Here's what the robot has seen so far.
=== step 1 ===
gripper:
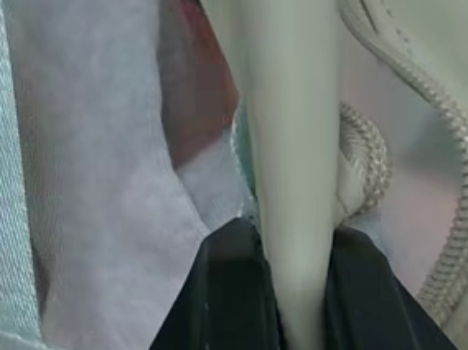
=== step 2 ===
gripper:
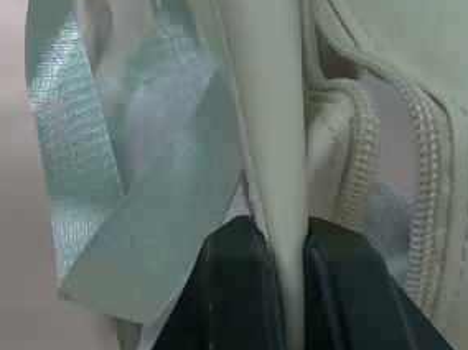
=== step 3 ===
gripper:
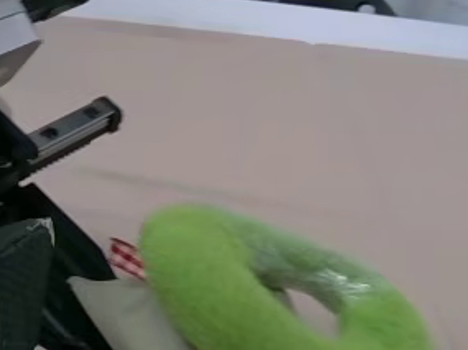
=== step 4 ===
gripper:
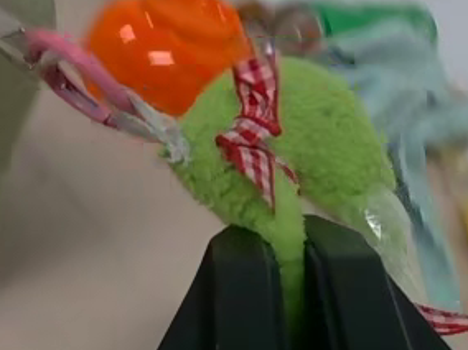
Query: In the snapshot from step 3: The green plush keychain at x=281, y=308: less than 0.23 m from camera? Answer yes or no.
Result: yes
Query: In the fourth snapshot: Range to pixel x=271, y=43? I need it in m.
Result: 0.416 m
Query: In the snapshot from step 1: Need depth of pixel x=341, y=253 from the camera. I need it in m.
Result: 0.076 m
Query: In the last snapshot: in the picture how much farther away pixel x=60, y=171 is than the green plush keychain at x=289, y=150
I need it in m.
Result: 0.193 m
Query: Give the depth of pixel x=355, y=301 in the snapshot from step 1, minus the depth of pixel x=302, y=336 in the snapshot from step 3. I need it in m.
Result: -0.076 m
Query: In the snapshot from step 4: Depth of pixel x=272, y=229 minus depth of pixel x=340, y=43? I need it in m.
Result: -0.334 m
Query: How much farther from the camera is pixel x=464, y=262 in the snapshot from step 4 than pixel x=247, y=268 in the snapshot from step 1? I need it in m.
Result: 0.296 m
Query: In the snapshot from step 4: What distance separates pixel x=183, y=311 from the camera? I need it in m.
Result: 0.075 m
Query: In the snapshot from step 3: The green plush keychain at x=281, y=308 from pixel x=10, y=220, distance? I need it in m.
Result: 0.102 m
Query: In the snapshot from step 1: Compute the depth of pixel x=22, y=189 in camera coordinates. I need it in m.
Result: 0.134 m
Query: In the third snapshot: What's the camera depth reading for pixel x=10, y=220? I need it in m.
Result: 0.208 m
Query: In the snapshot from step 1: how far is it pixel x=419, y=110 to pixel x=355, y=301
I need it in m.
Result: 0.039 m
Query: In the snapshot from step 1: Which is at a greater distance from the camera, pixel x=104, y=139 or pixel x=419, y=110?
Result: pixel x=104, y=139
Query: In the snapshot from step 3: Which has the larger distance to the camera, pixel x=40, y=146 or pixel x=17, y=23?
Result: pixel x=40, y=146
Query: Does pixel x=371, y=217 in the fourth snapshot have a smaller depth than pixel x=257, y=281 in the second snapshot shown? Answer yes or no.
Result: no
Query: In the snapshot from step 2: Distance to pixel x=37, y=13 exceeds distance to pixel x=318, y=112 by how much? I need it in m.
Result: 0.107 m
